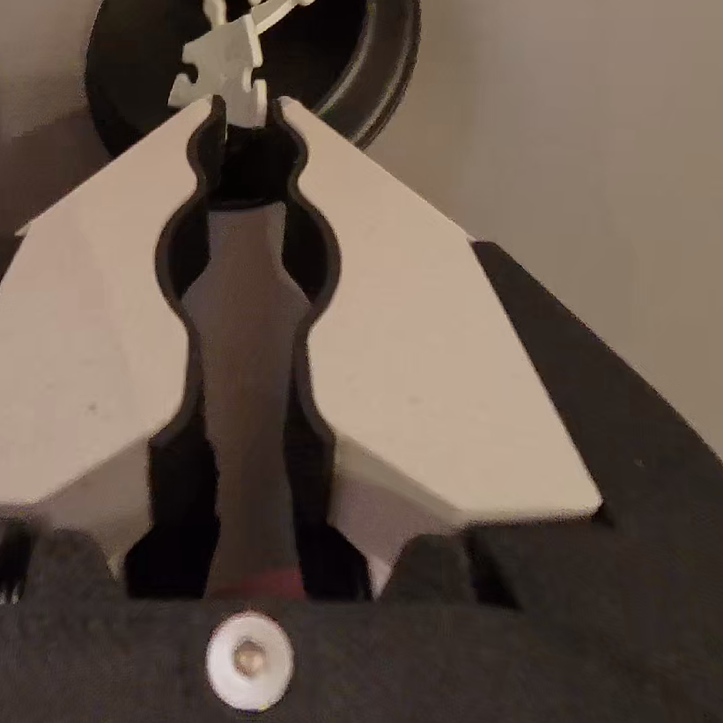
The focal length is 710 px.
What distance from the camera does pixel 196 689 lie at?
5.5cm

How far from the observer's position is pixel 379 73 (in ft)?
0.508

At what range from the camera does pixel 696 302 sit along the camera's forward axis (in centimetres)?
15.0

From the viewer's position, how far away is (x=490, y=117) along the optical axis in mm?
158

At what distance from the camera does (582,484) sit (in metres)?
0.075

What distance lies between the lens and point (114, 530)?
0.074 m

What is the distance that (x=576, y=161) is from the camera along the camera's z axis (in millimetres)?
154
